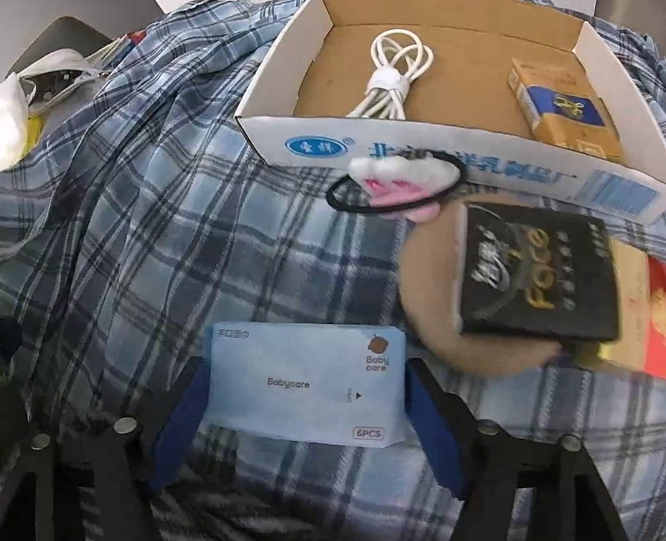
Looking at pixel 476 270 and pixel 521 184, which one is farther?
pixel 521 184

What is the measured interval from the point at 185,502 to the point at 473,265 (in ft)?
0.476

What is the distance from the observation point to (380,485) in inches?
4.31

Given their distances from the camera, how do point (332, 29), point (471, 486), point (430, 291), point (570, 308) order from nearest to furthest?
point (471, 486) → point (570, 308) → point (430, 291) → point (332, 29)

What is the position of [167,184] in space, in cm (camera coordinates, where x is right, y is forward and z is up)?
(-11.0, 18.9, 5.9)

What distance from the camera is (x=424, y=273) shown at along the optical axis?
0.123m

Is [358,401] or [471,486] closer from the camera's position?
[471,486]

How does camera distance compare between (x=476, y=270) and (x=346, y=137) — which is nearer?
(x=476, y=270)

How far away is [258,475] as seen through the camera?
0.117 m

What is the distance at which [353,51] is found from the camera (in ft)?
0.685

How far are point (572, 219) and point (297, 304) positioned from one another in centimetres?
12.2

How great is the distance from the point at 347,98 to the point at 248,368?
0.173m

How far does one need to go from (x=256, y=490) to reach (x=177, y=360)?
7.7 cm

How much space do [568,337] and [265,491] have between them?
0.440 ft

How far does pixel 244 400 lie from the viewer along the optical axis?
101 mm

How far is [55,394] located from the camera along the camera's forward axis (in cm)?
15.0

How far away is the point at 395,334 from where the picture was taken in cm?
10.3

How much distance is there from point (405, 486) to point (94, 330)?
0.667 ft

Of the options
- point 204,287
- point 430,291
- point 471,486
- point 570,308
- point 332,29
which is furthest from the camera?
point 332,29

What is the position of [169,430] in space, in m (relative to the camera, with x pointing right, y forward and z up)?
(-0.043, 0.070, -0.043)

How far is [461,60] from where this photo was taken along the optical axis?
185 mm

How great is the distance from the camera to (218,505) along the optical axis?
0.100 metres

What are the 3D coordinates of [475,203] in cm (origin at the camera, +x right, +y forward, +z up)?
(5.2, 10.7, 2.4)
